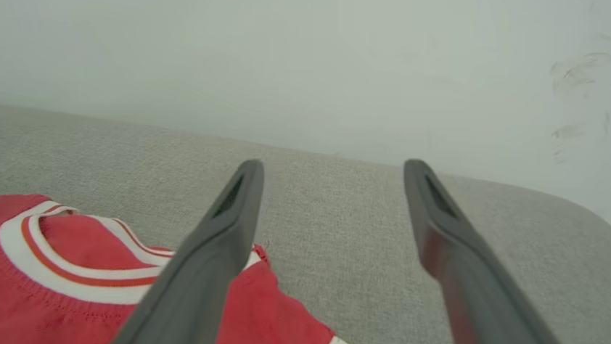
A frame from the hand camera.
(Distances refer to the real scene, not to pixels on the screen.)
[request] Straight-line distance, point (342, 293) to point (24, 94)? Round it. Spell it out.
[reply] Twenty-nine inches.
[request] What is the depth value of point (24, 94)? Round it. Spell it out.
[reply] Twenty-six inches.
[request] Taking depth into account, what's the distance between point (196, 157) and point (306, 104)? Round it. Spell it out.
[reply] Ten inches.
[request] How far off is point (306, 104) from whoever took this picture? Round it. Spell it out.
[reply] Twenty-three inches.
